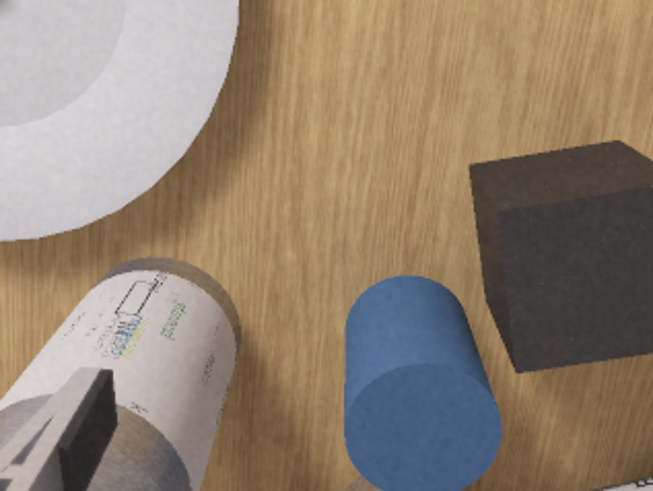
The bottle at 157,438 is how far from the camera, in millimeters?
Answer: Approx. 210 mm.
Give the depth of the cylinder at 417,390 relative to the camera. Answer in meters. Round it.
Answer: Approx. 0.24 m.
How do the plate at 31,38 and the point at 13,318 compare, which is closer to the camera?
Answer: The plate at 31,38.
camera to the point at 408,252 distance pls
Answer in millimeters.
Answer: Approx. 302 mm.
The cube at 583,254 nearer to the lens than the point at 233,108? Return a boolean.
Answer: True
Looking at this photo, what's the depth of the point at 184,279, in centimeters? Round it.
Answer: Approx. 29 cm.
